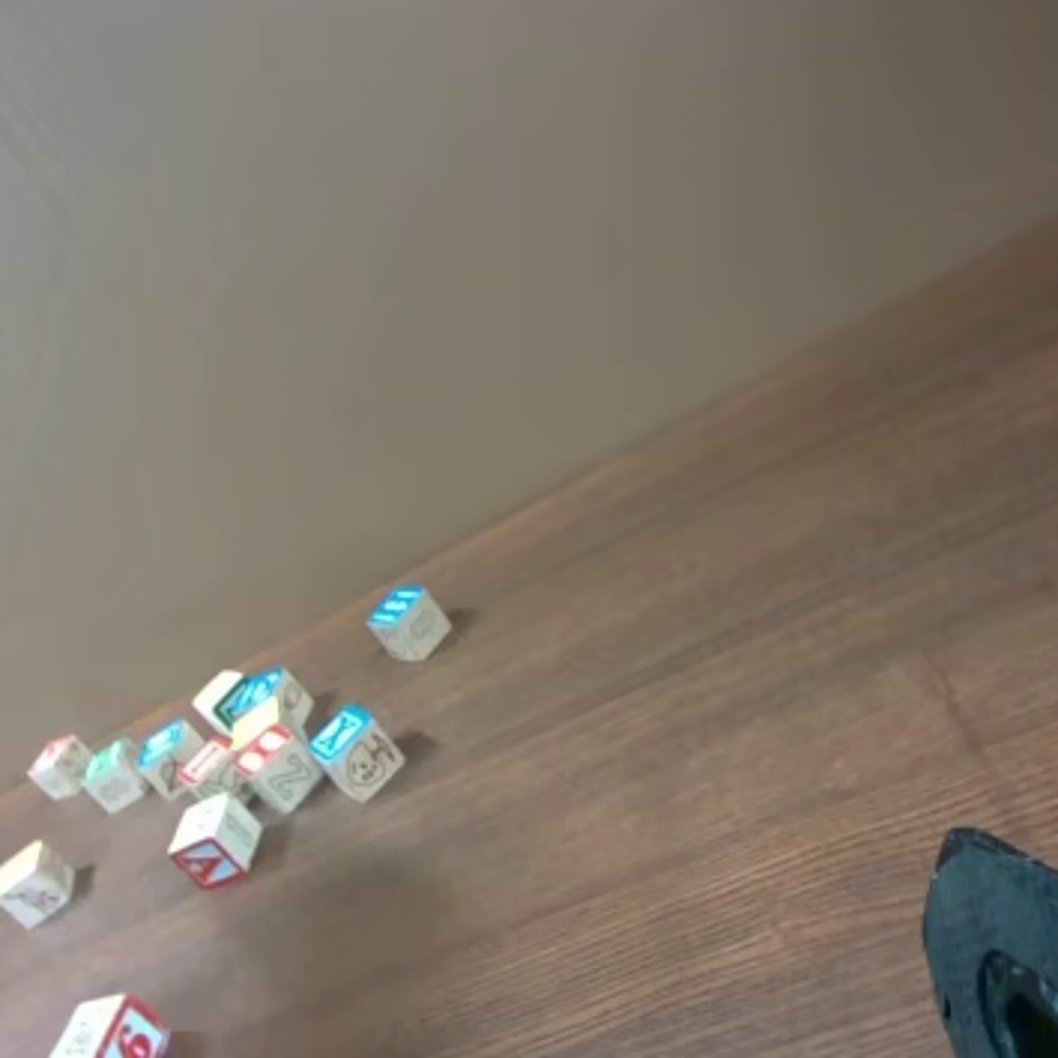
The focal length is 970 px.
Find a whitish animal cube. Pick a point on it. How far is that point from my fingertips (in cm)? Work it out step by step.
Where the fingertips would meet: pixel (457, 874), depth ≈ 9.5 cm
Whitish animal cube: pixel (213, 847), depth ≈ 46.5 cm
Ahead = object depth − fingertip depth = 46.5 − 9.5 = 37.0 cm
Right of the fingertips ≈ -11.8 cm
Down from the fingertips ≈ 12.3 cm
Total distance = √(ahead² + right² + down²) = √(37.0² + (-11.8)² + 12.3²) = 40.7 cm
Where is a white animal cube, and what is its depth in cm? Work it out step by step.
Location: (354, 745)
Opposite edges: (328, 724), (385, 781)
Size in pixels = √((385 − 328)² + (781 − 724)²) = 81 px
Physical size ≈ 3.9 cm
Distance from the camera = focal length × physical size ÷ size in pixels = 970 × 3.9 ÷ 81 = 46.7 cm
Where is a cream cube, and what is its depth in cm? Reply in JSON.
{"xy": [61, 763], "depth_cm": 66.6}
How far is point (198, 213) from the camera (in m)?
0.566
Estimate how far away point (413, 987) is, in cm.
35.1
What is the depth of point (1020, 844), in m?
0.267
